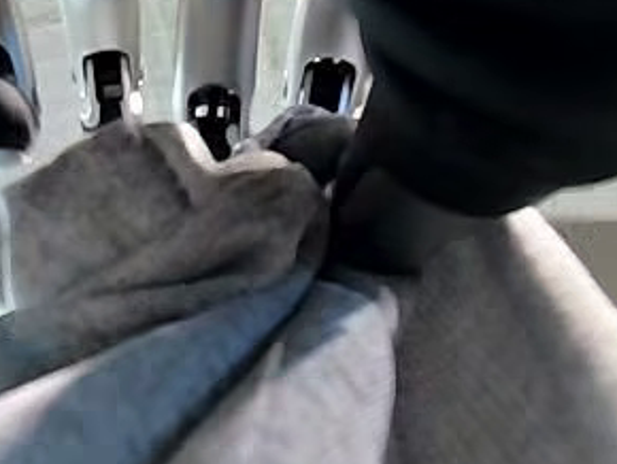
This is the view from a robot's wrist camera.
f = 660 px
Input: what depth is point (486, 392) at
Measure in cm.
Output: Around 7.8 cm
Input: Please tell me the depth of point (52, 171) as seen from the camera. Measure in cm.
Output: Around 8.0 cm
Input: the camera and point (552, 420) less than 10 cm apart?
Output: Yep
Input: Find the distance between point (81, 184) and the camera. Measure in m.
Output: Around 0.079 m
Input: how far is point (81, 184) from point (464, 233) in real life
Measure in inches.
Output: Around 1.9 in
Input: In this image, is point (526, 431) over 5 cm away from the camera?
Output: Yep
